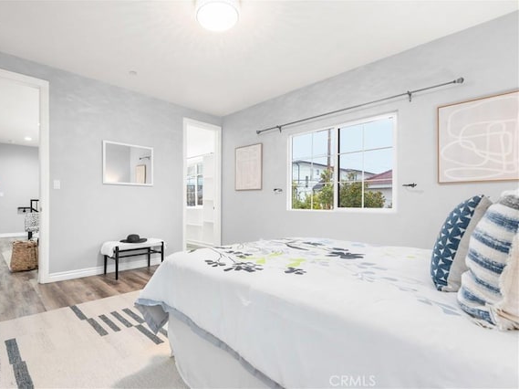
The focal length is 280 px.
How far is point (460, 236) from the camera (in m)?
1.023
